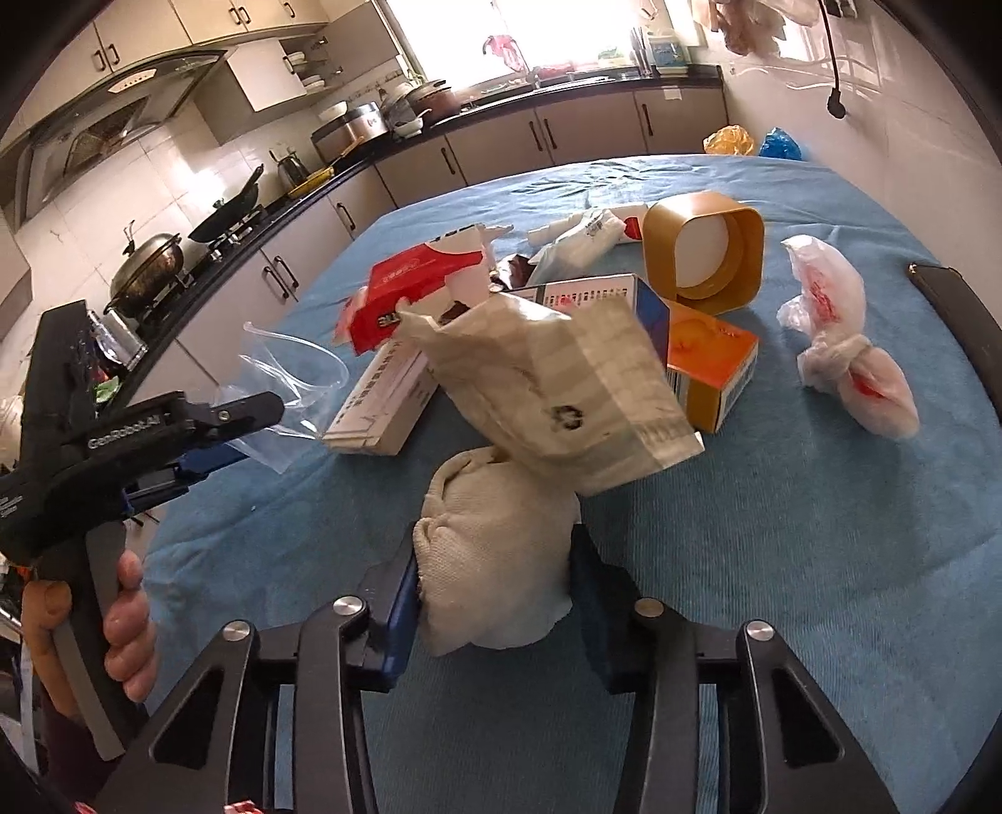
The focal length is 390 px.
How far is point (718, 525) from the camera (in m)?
0.12
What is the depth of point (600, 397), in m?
0.07
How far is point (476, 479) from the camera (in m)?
0.11
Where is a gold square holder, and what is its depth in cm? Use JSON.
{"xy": [705, 251], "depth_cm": 17.0}
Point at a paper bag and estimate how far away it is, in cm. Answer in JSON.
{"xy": [564, 389], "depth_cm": 7.2}
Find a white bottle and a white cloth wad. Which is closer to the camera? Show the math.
White bottle: at (583, 235), depth ≈ 15.5 cm
White cloth wad: at (495, 558), depth ≈ 9.6 cm
Compare the depths: 9.6 < 15.5
Closer: white cloth wad
